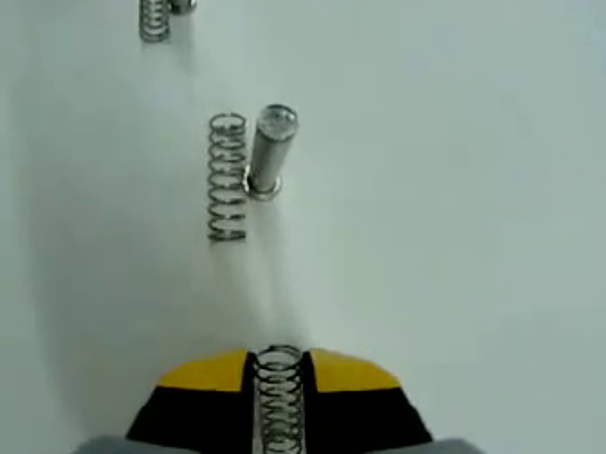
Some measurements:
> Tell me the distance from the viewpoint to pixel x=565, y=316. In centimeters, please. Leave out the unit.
18.0
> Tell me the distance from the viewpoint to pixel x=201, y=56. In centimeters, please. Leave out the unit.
16.6
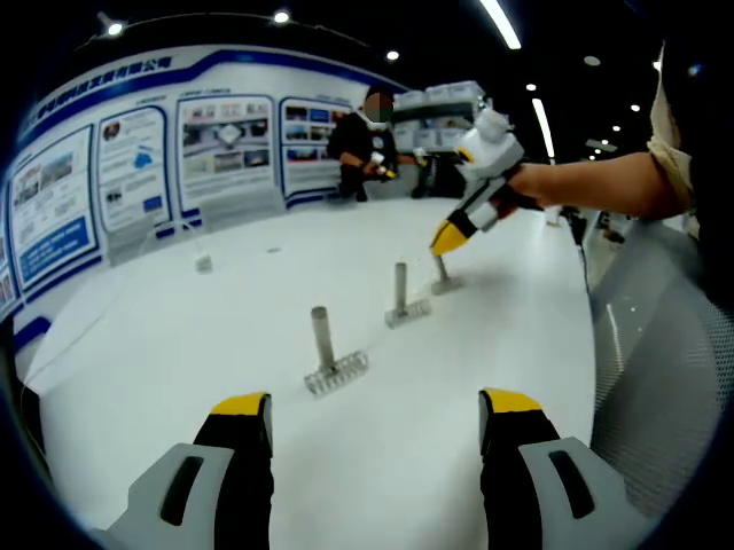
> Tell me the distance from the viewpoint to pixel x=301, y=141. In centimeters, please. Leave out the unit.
211.5
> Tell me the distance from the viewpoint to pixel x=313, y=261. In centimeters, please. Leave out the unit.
44.0
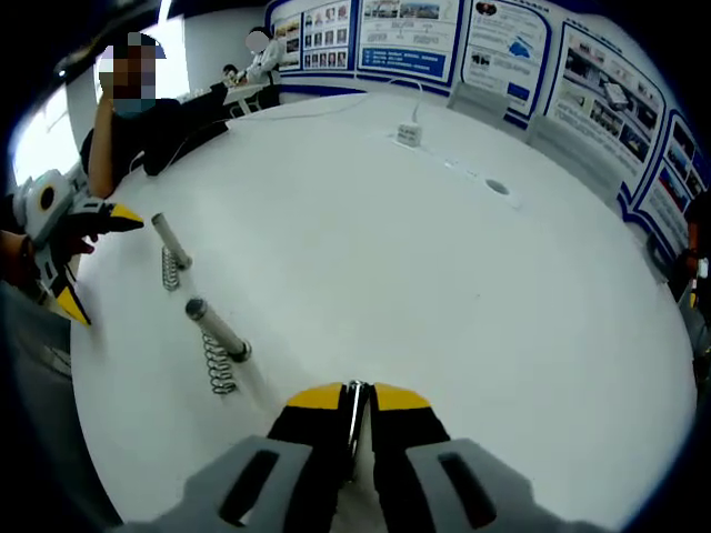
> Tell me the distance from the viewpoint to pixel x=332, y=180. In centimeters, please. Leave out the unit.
26.1
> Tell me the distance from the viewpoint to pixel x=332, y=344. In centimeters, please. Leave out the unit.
14.0
